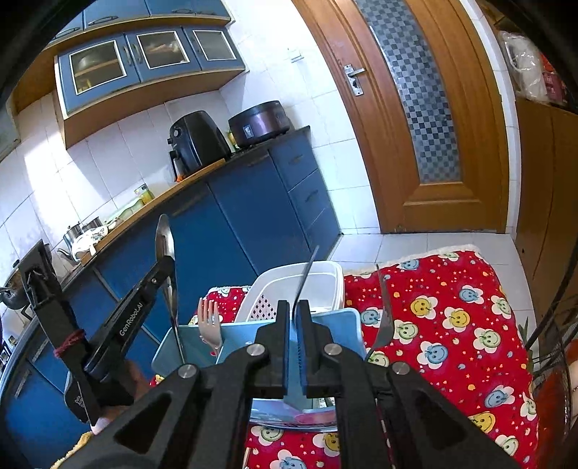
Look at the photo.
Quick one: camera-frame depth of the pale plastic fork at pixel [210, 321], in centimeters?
18.7 cm.
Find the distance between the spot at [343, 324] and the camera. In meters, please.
0.152 m.
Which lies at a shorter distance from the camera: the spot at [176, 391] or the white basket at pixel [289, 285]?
The spot at [176, 391].
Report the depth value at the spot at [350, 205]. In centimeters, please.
138.6 cm.
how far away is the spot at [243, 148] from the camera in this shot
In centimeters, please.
109.8 cm.
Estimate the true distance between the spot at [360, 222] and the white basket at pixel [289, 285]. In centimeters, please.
122.2 cm.
